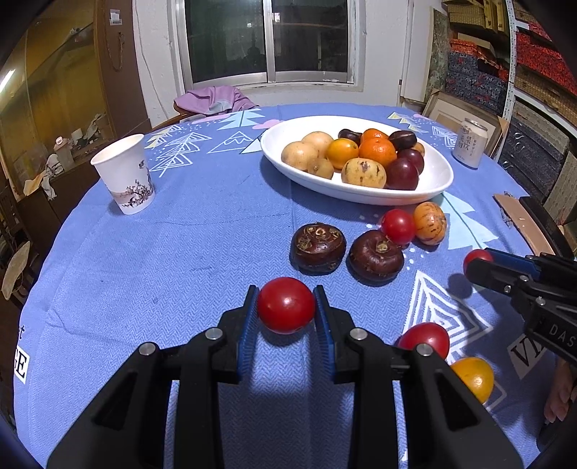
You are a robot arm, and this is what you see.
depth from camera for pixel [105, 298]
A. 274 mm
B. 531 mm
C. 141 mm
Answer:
C
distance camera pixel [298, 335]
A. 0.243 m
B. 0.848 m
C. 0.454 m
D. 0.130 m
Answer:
D
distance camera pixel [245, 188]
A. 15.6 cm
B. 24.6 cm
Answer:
B
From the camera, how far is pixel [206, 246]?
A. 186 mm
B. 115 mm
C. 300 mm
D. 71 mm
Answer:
A
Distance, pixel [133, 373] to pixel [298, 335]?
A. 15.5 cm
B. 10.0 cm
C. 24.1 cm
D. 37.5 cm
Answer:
B
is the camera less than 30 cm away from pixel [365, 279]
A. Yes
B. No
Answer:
A
